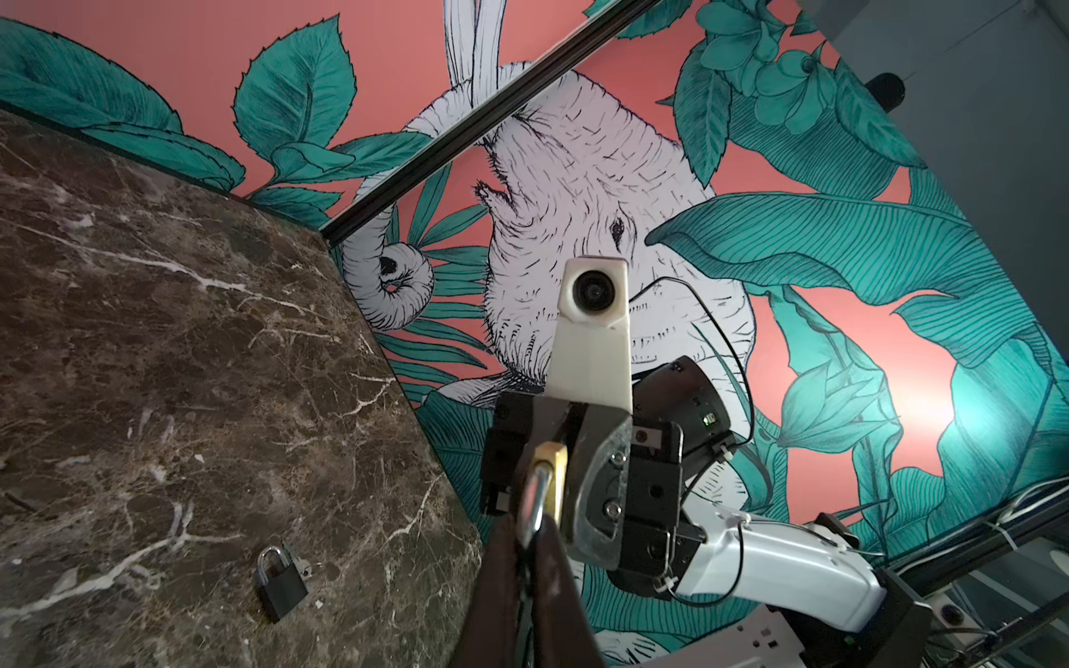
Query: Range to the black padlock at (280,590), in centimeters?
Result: about 30.2 cm
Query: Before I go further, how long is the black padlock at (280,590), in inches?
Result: about 2.0 in
